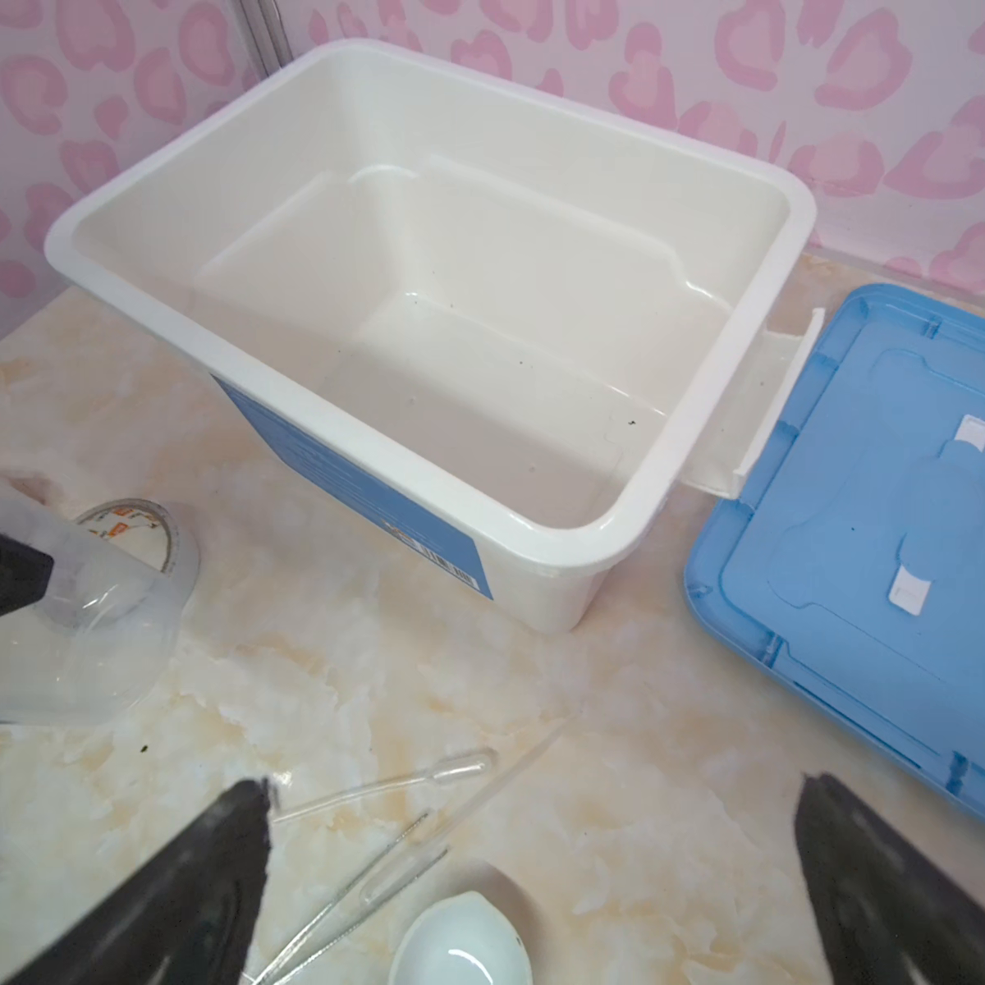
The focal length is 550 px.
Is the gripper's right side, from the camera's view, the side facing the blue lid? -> yes
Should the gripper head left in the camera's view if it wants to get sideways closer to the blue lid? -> no
